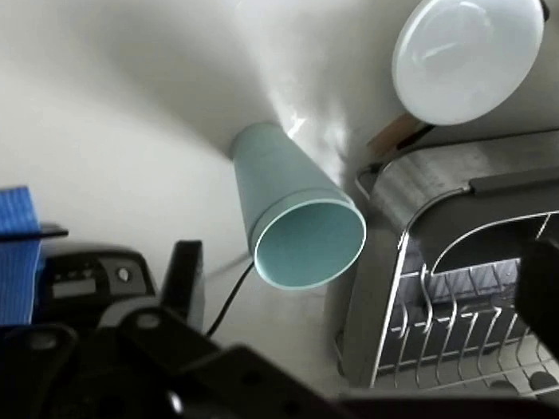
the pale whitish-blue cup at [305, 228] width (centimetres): 7.8
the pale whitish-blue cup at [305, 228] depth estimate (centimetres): 47.2
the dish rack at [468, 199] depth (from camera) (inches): 18.4
